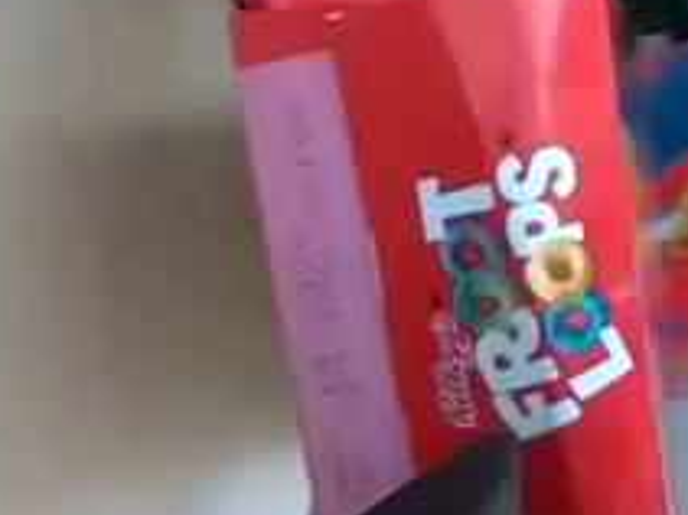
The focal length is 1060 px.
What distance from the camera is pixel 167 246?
18.7 cm

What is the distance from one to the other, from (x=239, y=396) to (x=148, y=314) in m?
0.026

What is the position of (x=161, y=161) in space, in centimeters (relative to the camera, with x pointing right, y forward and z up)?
(-2.8, 18.4, 1.5)

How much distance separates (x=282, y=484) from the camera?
0.686 ft

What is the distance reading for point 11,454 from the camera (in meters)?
0.164

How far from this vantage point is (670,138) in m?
0.198

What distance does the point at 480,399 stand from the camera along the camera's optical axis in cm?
11.6

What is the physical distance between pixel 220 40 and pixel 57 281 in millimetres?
50

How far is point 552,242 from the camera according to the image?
114mm

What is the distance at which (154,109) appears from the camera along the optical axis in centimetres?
18.2

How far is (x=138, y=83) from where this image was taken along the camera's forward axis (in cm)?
17.9

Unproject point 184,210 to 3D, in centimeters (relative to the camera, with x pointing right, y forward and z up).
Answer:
(-2.5, 19.0, 0.8)

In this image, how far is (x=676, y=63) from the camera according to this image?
0.653ft

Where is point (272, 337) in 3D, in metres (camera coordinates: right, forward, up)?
(-0.012, 0.209, -0.015)

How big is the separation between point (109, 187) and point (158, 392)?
0.035m

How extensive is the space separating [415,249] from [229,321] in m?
0.086
